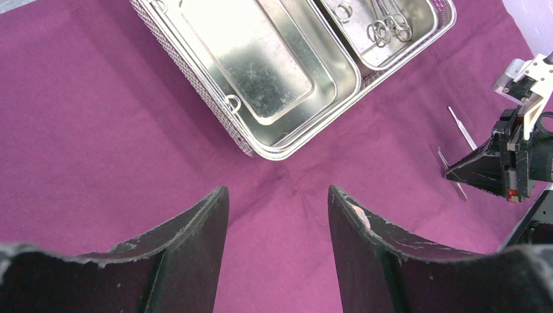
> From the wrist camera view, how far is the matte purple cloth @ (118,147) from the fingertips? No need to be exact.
22 cm
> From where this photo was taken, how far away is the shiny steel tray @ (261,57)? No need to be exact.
34 cm
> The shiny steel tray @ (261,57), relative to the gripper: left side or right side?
left
